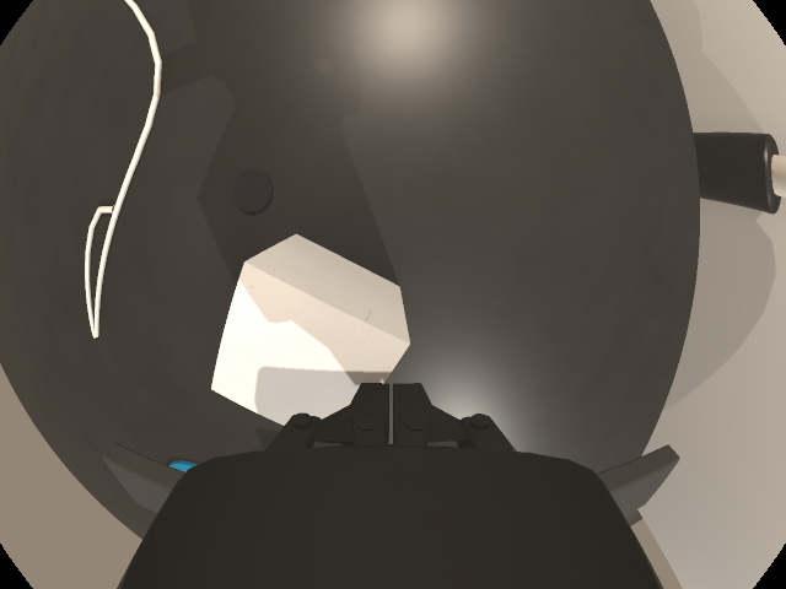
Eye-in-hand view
Operator: Do you know how far the fingertips are from the block? Measure in centimetres. No need to be exact.
Robot: The Euclidean distance from the gripper fingertips to the block is 3cm.
Operator: up or down in the picture so the gripper points at point 211,392
Robot: In the camera picture, the vertical way to aim at point 211,392 is down.
Operator: In this picture, point 319,17 is left of the gripper or right?
Robot: From the hand's current position, point 319,17 is to the left.
Operator: I need to center on point 211,392. Shift left or right?
Robot: Relative to the end effector, point 211,392 falls on the left.
